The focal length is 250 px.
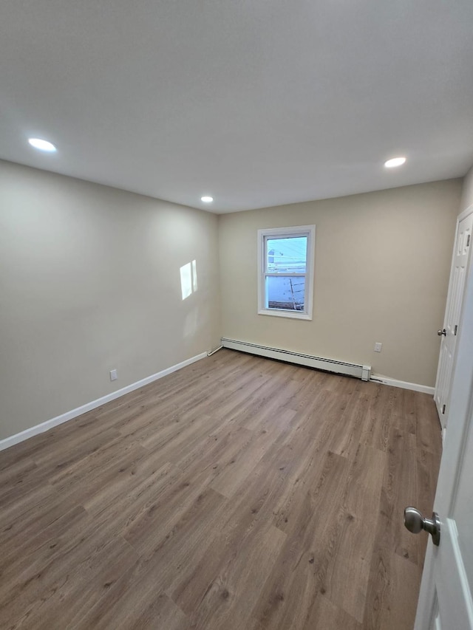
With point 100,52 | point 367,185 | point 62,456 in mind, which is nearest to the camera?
point 100,52

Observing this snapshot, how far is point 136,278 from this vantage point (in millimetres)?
3141

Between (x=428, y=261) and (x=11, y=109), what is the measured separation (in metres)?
3.71

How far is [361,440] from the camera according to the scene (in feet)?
7.36

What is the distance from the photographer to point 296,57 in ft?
3.51

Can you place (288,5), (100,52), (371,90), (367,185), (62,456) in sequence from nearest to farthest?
(288,5) → (100,52) → (371,90) → (62,456) → (367,185)

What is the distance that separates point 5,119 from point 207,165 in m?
1.32

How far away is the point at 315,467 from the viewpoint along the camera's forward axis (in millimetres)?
1953

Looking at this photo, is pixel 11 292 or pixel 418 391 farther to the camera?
pixel 418 391

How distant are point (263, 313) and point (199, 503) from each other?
2.90m

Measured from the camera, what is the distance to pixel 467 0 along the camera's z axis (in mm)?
830

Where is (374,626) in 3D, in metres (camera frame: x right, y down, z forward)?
(0.60, 1.36, 1.10)

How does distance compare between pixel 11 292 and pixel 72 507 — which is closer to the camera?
pixel 72 507

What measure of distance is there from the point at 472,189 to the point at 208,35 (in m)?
2.42

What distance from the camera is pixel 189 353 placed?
4027mm

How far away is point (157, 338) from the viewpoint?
348cm

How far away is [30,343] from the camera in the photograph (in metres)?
2.31

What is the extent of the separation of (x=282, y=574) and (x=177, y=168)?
290 centimetres

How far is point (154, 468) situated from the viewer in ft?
6.47

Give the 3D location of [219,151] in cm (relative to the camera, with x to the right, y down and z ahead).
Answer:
(-13, -125, 192)

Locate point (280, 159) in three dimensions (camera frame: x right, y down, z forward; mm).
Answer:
(362, -1282, 2066)

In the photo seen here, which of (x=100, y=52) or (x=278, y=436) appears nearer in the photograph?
(x=100, y=52)

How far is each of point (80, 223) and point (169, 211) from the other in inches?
48.0
